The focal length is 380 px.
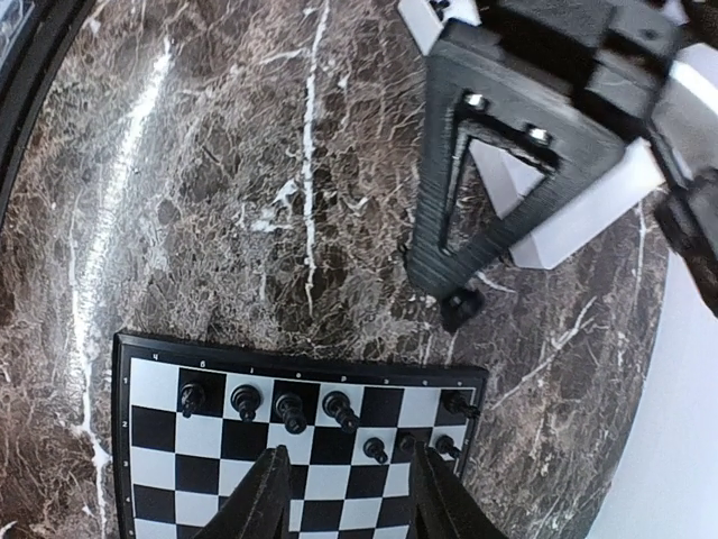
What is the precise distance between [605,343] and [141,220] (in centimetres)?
45.9

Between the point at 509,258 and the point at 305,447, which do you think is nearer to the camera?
the point at 305,447

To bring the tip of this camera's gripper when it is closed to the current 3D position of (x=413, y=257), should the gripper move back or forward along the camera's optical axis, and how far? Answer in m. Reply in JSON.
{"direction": "forward", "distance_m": 0.034}

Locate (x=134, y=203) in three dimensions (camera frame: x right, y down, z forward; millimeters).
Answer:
(-144, -45, 230)

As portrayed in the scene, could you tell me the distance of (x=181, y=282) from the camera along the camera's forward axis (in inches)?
9.47

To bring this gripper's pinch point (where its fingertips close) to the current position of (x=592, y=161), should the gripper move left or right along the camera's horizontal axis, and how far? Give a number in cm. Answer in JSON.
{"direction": "right", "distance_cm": 6.6}

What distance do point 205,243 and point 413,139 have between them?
0.568 feet

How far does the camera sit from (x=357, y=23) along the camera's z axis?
0.891ft

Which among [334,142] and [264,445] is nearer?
[264,445]

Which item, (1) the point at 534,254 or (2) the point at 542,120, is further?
(1) the point at 534,254

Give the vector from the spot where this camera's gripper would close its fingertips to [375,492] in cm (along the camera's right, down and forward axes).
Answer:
(2.0, 12.1, 17.2)

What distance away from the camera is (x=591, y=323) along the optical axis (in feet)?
1.153

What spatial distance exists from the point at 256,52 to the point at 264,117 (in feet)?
0.180

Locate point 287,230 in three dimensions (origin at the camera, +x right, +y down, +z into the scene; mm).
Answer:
(-42, -27, 261)

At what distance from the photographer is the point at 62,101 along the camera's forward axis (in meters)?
0.209

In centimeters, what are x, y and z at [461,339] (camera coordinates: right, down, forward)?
(9.2, 5.7, 30.2)

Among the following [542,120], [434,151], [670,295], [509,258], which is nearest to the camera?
[542,120]

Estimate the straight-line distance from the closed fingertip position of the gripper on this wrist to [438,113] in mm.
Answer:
104

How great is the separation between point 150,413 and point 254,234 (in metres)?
0.141

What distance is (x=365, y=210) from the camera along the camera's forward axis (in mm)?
276

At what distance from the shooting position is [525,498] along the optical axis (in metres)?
0.335

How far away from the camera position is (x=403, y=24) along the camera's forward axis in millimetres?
284

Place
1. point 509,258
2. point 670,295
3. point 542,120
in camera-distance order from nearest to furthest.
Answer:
point 542,120 < point 509,258 < point 670,295

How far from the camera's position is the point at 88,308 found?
221mm

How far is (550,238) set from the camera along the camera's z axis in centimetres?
29.0

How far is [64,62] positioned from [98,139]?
0.256ft

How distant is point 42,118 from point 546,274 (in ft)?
1.455
